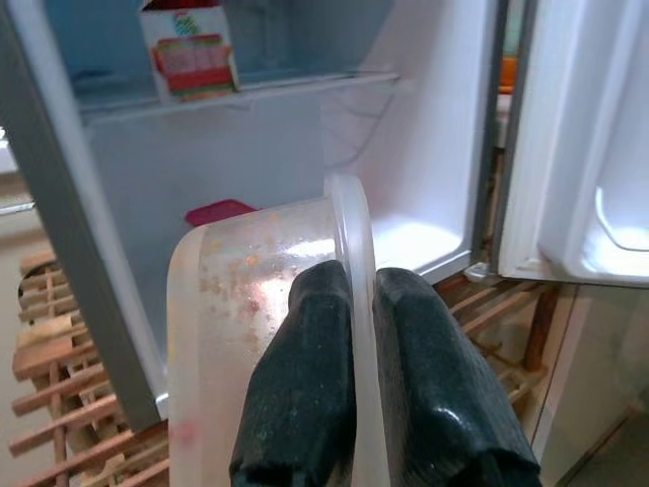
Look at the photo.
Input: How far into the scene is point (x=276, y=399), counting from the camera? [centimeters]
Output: About 6.0 cm
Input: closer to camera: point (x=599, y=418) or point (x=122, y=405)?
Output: Point (x=122, y=405)
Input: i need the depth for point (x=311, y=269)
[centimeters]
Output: About 9.5 cm
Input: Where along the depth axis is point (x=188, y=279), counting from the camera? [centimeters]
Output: About 12.4 cm
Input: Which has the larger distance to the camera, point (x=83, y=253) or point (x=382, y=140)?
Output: Point (x=382, y=140)
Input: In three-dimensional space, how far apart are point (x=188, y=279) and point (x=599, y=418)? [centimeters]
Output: About 100.4 cm
